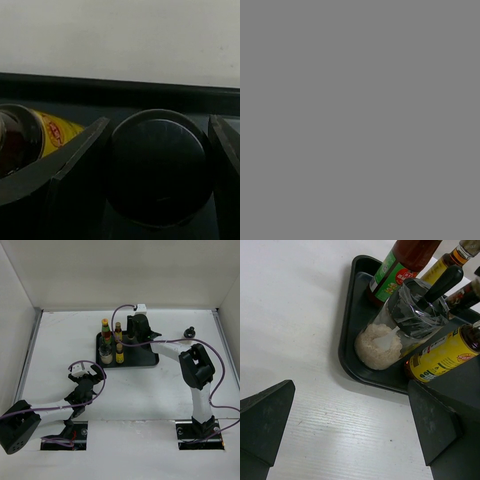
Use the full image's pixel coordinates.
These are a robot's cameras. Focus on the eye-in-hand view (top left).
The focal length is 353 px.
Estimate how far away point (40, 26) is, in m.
0.295
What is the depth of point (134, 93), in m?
0.248
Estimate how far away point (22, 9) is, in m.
0.302
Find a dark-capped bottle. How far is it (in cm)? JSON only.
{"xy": [157, 170], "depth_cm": 11.6}
